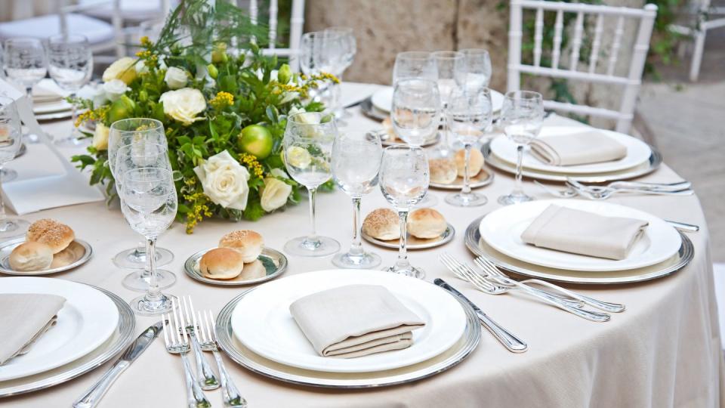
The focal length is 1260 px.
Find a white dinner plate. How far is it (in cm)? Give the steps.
Position in the image: (294, 348)
Edge pixels: (231, 319), (464, 321)
Size in the image = sqrt((464 - 231)^2 + (321 - 319)^2) = 233 px
Real size: about 27.2 cm
Distance from the camera = focal length * real size / size in the image = 1260 * 27.2 / 233 = 147.1 cm
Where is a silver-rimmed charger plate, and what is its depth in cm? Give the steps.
Position in the image: (347, 377)
Edge pixels: (223, 350), (463, 359)
Size in the image = sqrt((463 - 223)^2 + (359 - 350)^2) = 240 px
Real size: about 26.3 cm
Distance from the camera = focal length * real size / size in the image = 1260 * 26.3 / 240 = 138.1 cm
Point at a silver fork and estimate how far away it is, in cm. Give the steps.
Position in the image: (567, 292)
Edge pixels: (473, 262), (623, 310)
Size in the image = sqrt((623 - 473)^2 + (310 - 262)^2) = 157 px
Real size: about 20.1 cm
Distance from the camera = focal length * real size / size in the image = 1260 * 20.1 / 157 = 161.3 cm
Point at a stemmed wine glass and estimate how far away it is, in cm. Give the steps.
Position in the image: (114, 143)
Edge pixels: (132, 118), (140, 267)
Size in the image = sqrt((140 - 132)^2 + (267 - 118)^2) = 149 px
Real size: about 19.9 cm
Distance from the camera = focal length * real size / size in the image = 1260 * 19.9 / 149 = 168.3 cm
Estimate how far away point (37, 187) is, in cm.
197.2
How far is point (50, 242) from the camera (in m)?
1.678
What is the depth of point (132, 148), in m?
1.563
